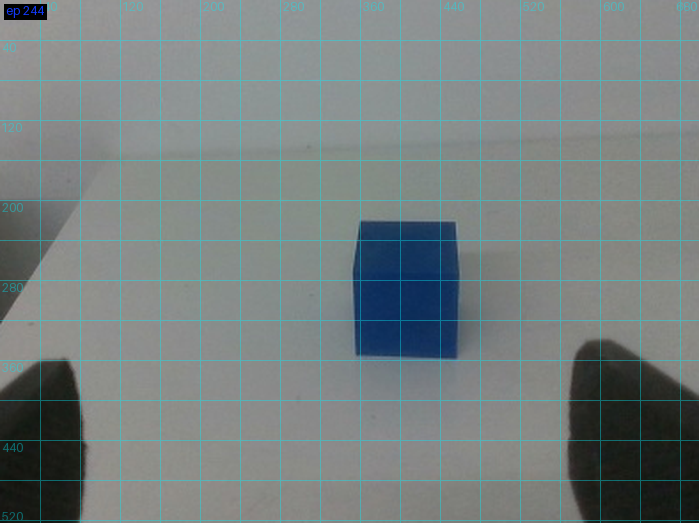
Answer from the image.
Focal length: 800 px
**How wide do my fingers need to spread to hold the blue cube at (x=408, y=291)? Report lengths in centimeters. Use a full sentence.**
Width-wise, the blue cube at (x=408, y=291) comes in at 5.0 cm.

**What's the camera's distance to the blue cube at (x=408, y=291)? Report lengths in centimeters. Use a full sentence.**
The camera is separated from the blue cube at (x=408, y=291) by 38.9 cm.

